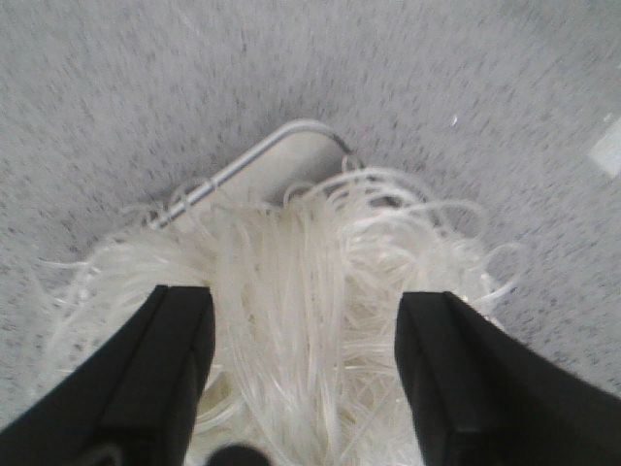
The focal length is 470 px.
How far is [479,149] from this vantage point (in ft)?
0.912

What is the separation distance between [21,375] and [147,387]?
0.183 m

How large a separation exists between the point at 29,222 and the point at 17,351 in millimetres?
61

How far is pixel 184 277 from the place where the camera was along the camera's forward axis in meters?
0.189

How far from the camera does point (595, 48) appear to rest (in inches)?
12.07

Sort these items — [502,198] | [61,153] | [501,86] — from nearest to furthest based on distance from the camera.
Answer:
[61,153] < [502,198] < [501,86]

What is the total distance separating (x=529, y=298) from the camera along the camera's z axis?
10.09 inches

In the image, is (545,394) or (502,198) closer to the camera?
(545,394)

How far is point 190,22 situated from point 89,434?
0.838 ft

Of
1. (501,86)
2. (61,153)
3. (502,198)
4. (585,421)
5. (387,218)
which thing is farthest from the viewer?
(501,86)

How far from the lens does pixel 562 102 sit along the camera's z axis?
0.961ft

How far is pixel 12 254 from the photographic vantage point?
23.3cm

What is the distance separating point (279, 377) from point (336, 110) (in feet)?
0.540

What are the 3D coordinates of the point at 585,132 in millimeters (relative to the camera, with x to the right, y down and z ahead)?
(165, -48, 289)

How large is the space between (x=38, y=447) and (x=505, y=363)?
0.234 ft

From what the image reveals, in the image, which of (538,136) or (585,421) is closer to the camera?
(585,421)

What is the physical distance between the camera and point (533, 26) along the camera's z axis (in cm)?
30.5

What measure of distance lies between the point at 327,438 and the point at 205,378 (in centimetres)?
7.1

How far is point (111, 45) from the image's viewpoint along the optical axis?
268mm

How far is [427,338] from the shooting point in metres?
0.095

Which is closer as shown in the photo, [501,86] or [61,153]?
[61,153]

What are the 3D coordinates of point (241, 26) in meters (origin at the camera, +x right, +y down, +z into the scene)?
(-0.041, -0.108, 0.281)

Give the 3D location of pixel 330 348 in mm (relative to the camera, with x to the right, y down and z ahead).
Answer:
(7, 47, 166)
